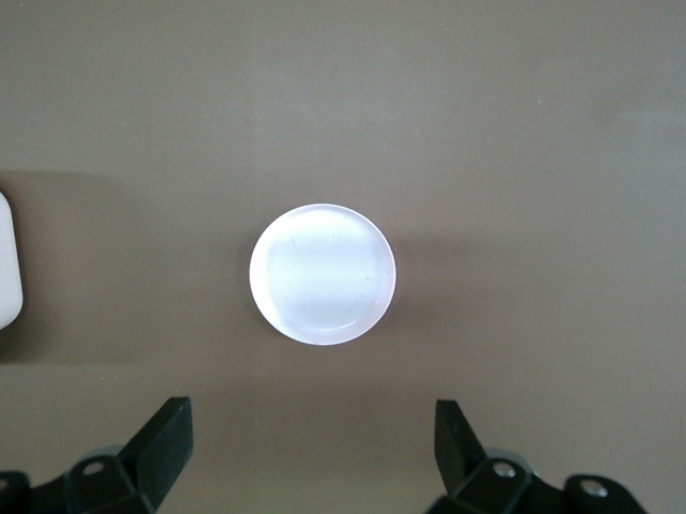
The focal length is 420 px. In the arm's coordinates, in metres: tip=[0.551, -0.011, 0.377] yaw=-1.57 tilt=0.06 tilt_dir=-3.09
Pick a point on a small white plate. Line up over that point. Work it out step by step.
Small white plate: pixel (323, 262)
Where the gripper would land: (333, 253)
Gap right in the image ≈ -0.014 m
Gap up in the image ≈ -0.012 m
Image right, in the arm's axes = (cos(yaw), sin(yaw)) = (cos(-1.57), sin(-1.57)) = (0.001, -1.000)
Image up, in the arm's axes = (-sin(yaw), cos(yaw)) = (1.000, 0.001)
Move = gap right * image right + gap up * image up = -0.014 * (0.001, -1.000) + (-0.012) * (1.000, 0.001) = (-0.012, 0.014) m
Goal = tip + move = (0.551, -0.011) + (-0.012, 0.014) = (0.539, 0.003) m
Length of the move = sqrt((-0.012)^2 + 0.014^2) = 0.018 m
Already lined up (within 0.02 m)? 0.018 < 0.02, so yes
